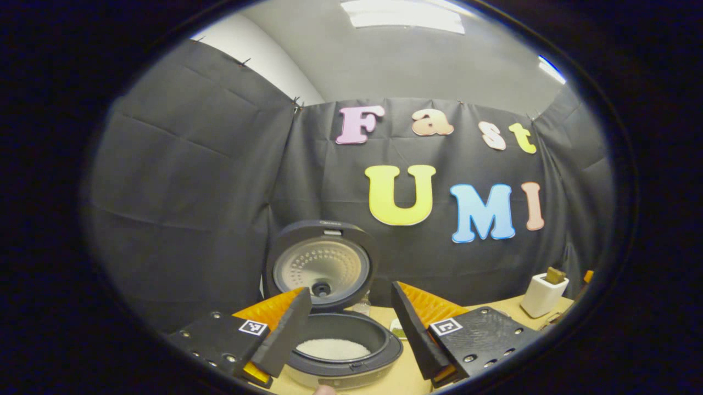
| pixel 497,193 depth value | 27.6 in |
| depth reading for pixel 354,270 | 15.2 in |
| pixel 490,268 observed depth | 26.3 in |
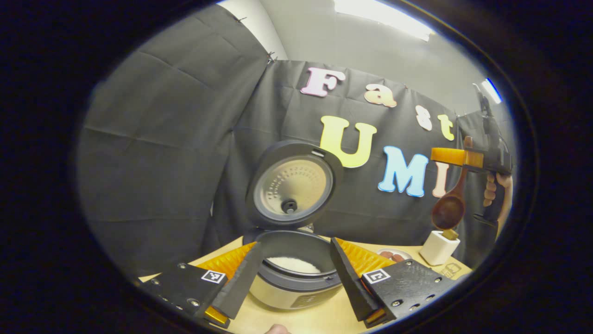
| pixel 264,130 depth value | 36.8 in |
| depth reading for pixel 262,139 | 37.0 in |
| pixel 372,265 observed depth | 3.1 in |
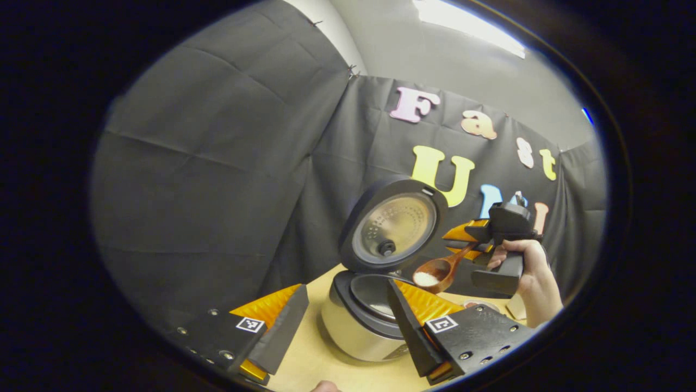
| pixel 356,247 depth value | 15.2 in |
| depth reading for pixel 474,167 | 32.5 in |
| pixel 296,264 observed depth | 40.1 in |
